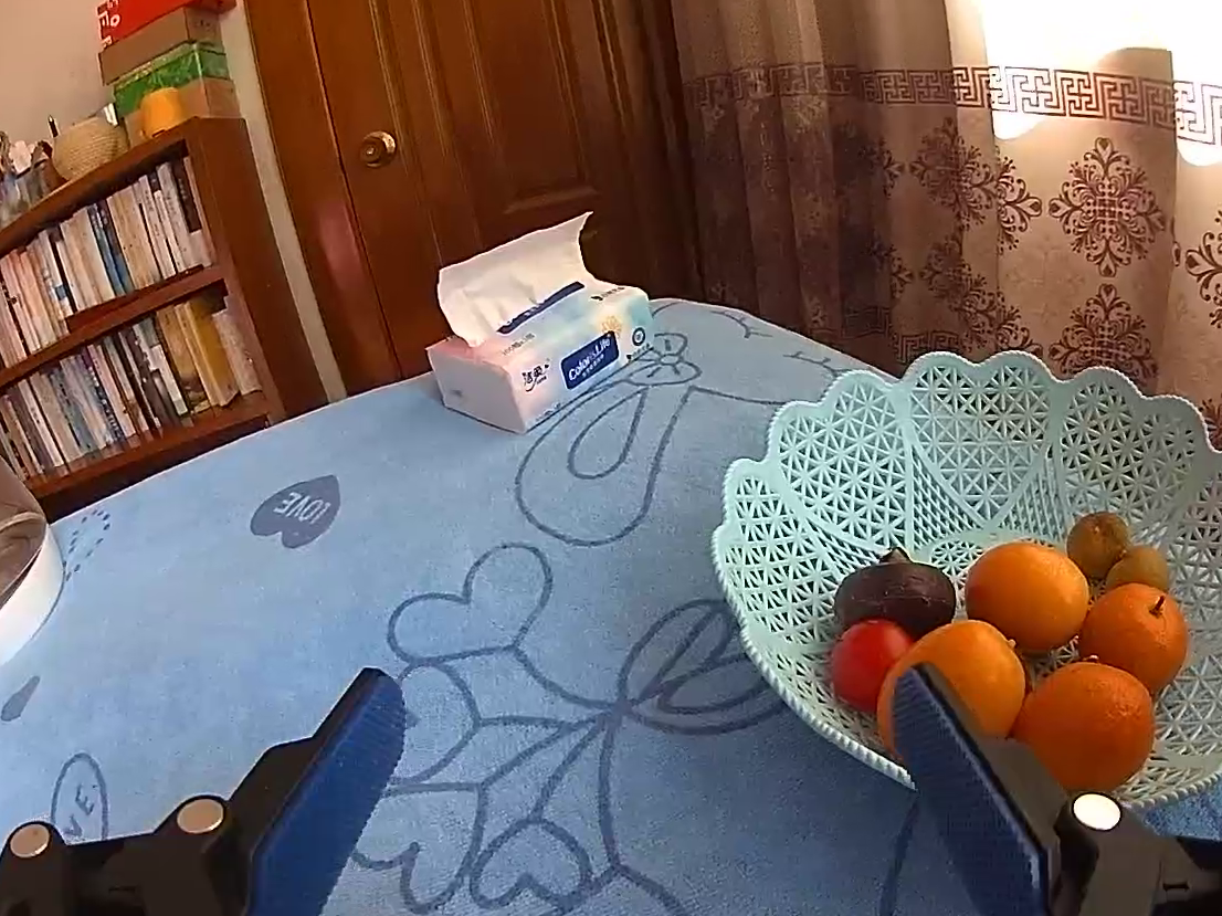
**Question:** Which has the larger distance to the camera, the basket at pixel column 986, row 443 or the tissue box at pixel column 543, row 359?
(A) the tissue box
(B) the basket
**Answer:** (A) the tissue box

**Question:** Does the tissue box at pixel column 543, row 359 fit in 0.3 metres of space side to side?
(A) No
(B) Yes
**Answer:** (B) Yes

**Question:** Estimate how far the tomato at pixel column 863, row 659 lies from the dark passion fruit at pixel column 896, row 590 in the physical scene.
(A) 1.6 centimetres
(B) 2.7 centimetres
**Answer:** (B) 2.7 centimetres

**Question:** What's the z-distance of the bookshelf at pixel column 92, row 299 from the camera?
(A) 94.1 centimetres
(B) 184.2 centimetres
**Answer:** (A) 94.1 centimetres

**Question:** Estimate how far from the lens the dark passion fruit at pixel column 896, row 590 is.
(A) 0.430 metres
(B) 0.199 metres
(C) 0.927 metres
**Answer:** (B) 0.199 metres

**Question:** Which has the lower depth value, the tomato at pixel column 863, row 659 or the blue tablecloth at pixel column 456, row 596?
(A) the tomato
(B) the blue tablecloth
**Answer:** (A) the tomato

